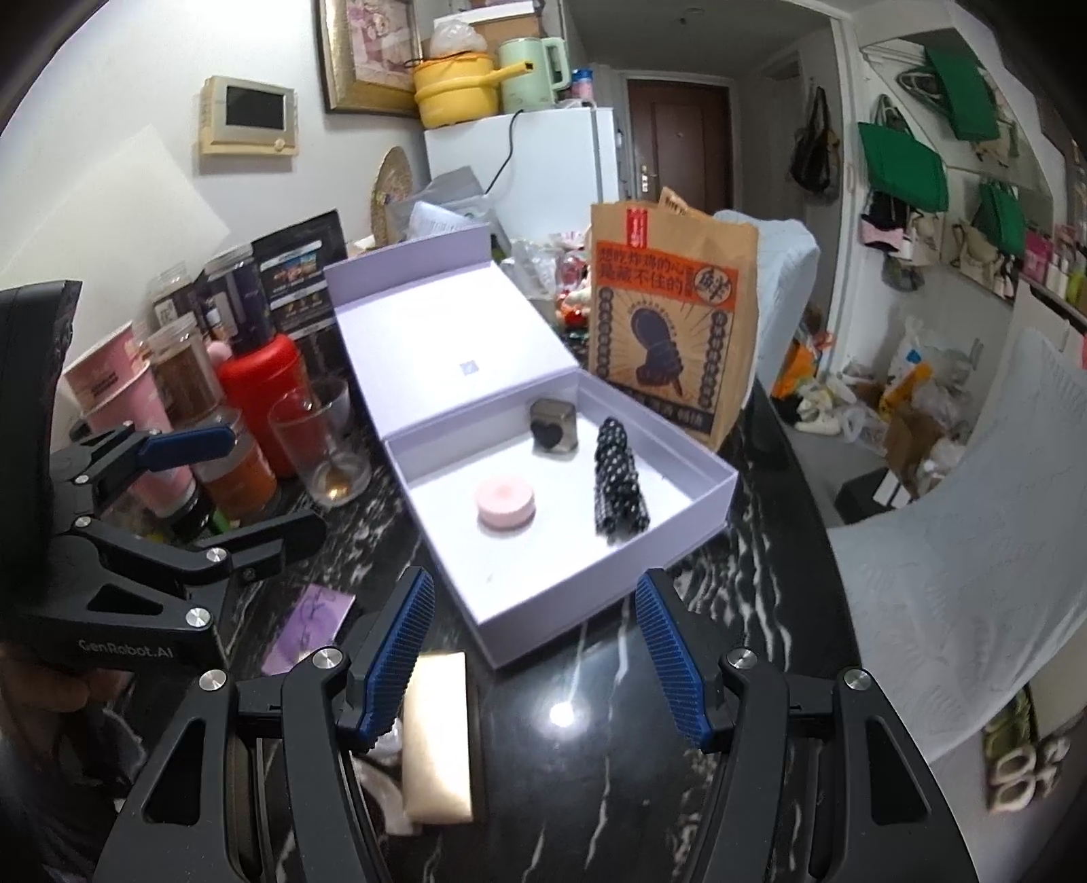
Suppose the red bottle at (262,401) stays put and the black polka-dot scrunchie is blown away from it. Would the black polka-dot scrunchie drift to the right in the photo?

yes

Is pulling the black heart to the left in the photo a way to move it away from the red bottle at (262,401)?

no

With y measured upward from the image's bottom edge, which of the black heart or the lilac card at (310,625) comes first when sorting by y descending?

the black heart

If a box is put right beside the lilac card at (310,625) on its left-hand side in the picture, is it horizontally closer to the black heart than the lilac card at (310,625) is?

no

